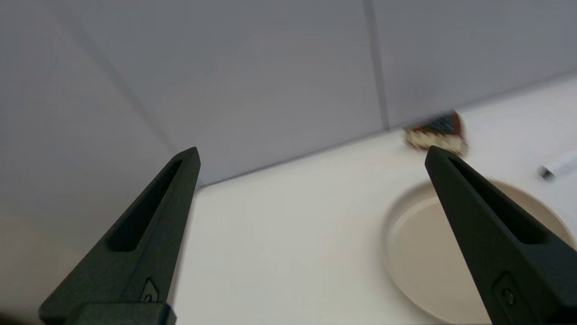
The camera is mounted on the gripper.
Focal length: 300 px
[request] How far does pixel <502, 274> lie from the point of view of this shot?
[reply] ~3.0 inches
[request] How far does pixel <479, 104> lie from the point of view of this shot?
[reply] ~21.3 inches
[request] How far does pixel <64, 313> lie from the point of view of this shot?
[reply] ~2.3 inches
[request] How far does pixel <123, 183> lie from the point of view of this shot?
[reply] ~23.6 inches
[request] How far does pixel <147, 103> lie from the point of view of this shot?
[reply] ~18.8 inches
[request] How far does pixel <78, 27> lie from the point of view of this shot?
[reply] ~15.2 inches
